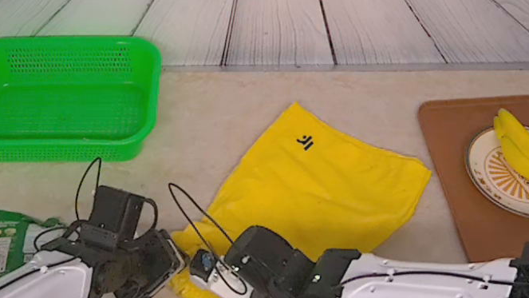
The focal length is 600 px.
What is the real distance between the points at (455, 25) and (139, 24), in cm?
62.9
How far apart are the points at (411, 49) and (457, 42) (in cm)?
9.2
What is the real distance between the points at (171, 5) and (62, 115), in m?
0.296
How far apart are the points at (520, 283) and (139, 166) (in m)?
0.717
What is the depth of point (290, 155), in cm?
106.7
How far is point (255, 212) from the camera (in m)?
0.983
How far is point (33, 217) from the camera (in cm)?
100.7
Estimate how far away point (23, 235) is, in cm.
96.2
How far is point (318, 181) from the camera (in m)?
1.036
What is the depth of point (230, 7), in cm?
115.9
